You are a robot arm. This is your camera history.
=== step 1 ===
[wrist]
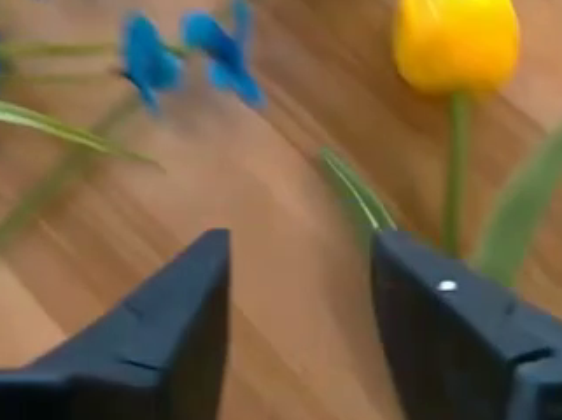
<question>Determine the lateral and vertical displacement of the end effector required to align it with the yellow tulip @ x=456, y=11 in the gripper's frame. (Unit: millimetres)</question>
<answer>right: 48 mm / up: 37 mm</answer>
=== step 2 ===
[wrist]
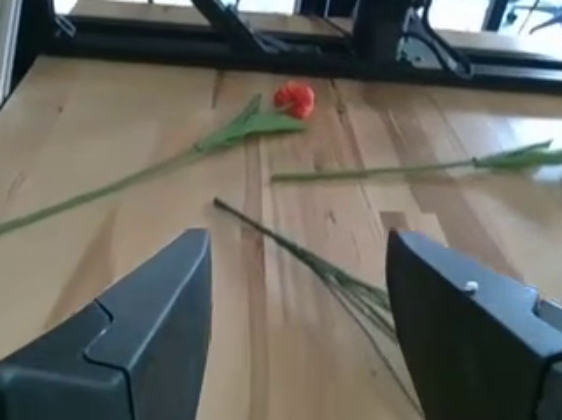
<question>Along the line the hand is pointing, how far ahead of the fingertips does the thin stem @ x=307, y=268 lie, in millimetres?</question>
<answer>225 mm</answer>
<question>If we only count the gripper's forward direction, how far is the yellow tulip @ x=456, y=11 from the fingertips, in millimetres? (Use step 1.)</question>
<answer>76 mm</answer>
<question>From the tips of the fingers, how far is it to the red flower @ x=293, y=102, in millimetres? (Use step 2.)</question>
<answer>412 mm</answer>
